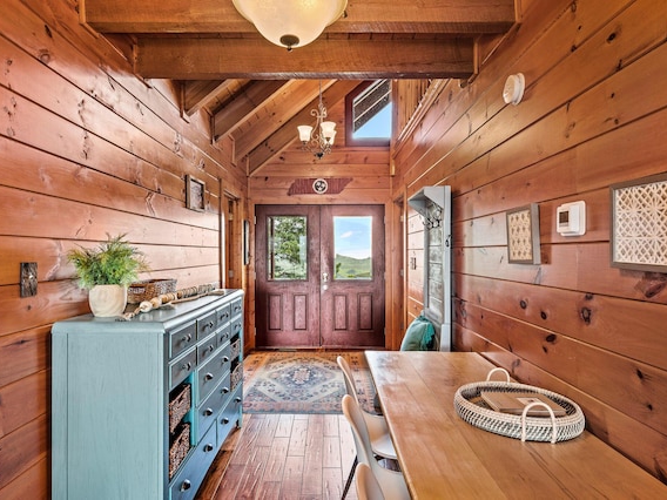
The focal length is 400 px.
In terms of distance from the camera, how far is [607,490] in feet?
2.98

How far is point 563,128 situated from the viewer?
4.53ft

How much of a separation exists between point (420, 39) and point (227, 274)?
3323 mm

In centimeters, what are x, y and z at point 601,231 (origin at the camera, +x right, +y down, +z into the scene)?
(78, -5, 118)

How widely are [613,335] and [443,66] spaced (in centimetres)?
166

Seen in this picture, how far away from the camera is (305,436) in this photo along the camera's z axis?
2884mm

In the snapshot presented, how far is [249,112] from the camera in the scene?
12.3 feet

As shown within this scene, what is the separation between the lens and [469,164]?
2.33m

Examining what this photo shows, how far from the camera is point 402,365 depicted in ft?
6.23

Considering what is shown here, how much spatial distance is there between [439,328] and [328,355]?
273 cm

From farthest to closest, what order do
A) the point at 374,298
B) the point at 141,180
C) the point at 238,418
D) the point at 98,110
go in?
1. the point at 374,298
2. the point at 238,418
3. the point at 141,180
4. the point at 98,110

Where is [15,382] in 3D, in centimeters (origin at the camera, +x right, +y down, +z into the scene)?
(-111, 46, 134)

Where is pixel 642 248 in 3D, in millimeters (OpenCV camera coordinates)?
(763, -4, 1002)

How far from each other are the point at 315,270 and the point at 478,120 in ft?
11.8

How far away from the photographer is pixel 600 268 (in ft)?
3.88

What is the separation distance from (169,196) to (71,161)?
1.07 m

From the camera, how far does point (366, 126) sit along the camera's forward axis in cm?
558

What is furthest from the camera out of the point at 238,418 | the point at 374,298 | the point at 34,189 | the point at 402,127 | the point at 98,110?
the point at 374,298

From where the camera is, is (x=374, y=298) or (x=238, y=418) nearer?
(x=238, y=418)

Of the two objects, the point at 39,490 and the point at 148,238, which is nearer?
the point at 39,490

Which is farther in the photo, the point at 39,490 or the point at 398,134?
the point at 398,134

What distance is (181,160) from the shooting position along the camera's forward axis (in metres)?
2.93

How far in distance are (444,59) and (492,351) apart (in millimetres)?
1583
